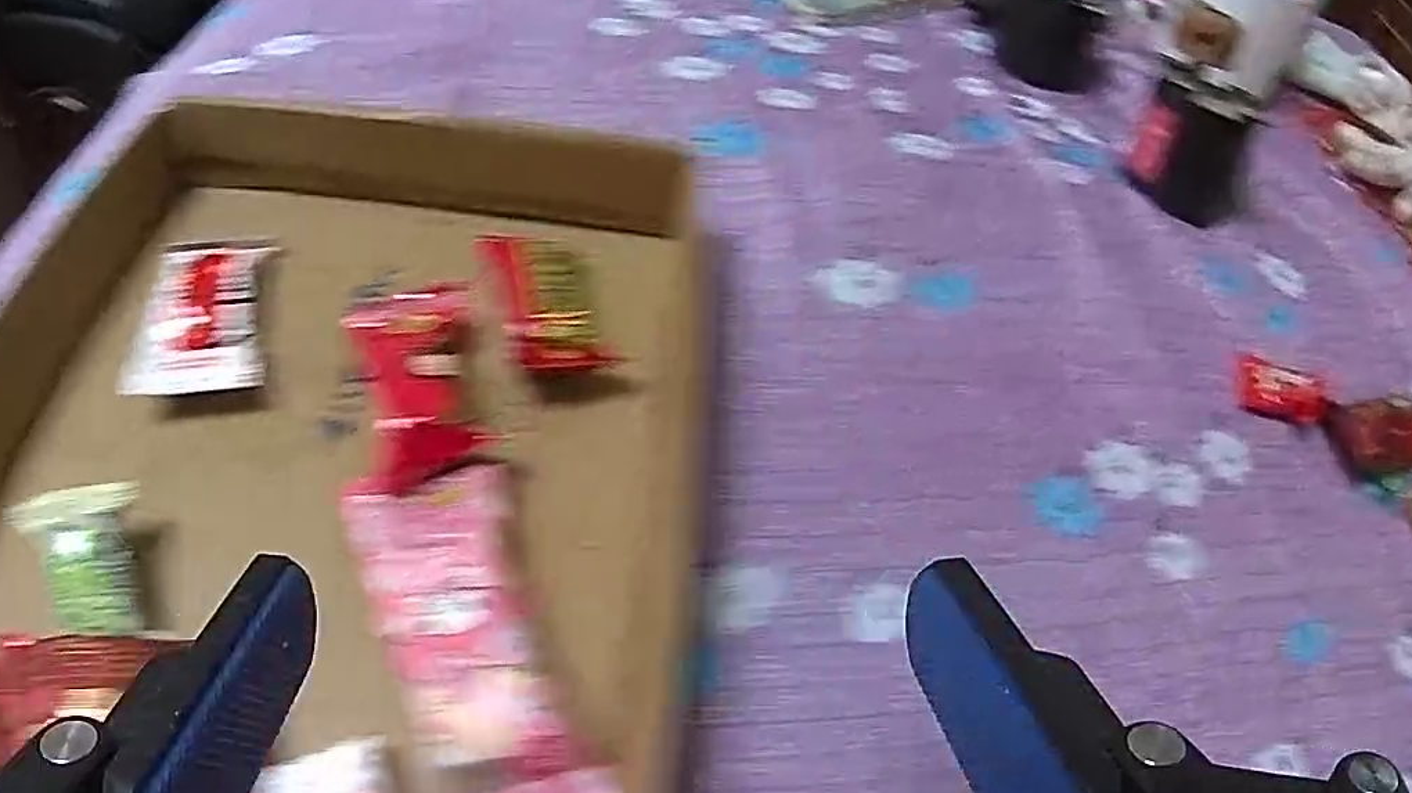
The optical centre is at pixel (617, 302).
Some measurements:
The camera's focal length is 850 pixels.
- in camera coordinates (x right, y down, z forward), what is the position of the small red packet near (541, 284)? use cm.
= [-2.1, -1.4, 25.5]
